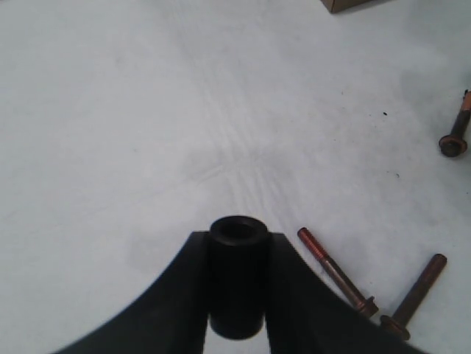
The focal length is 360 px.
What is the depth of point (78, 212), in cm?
29.7
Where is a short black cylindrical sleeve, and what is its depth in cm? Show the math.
Pixel: (237, 288)
Endpoints: (232, 339), (242, 216)
Span in pixels = √((242 - 232)² + (339 - 216)²) = 123 px
True span ≈ 3.8 cm
Depth = focal length · true span / span in pixels = 360 · 3.8 / 123 = 11.1 cm
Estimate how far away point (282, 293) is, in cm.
8.7
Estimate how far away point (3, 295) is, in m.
0.269
